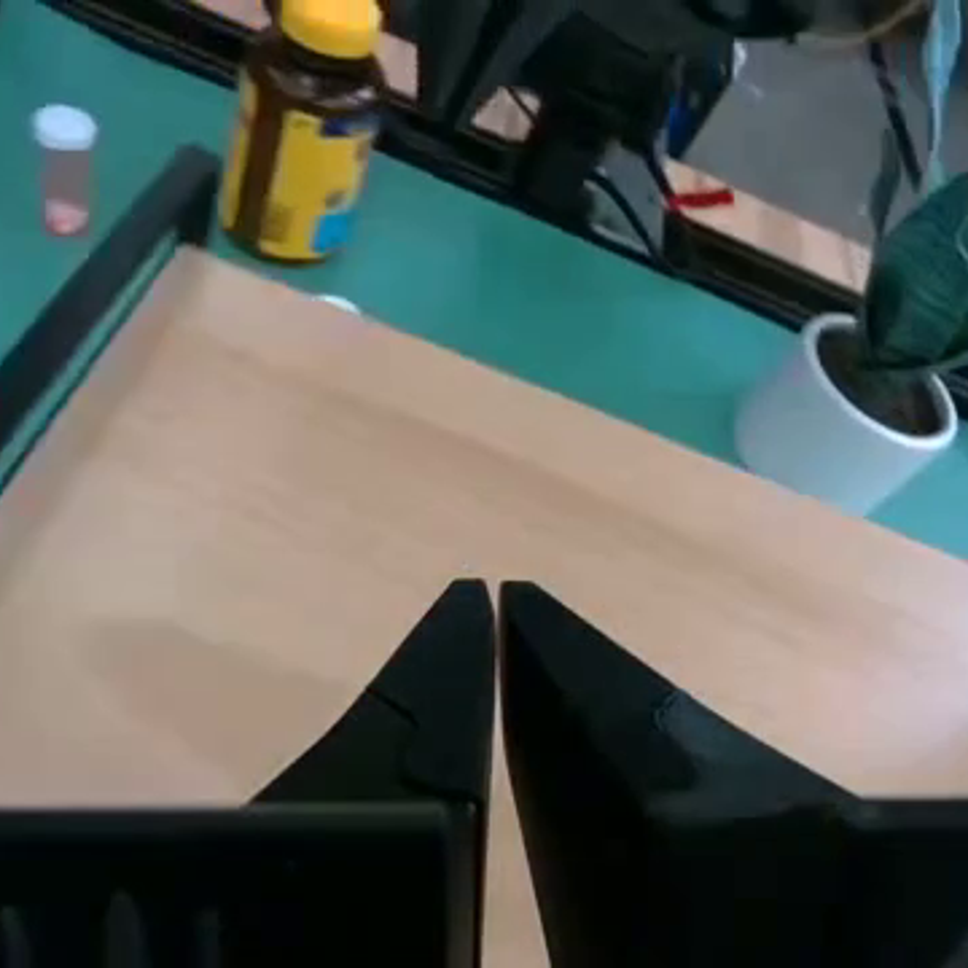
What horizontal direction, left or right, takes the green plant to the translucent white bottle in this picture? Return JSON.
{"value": "left"}

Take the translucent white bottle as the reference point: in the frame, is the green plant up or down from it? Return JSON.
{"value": "down"}

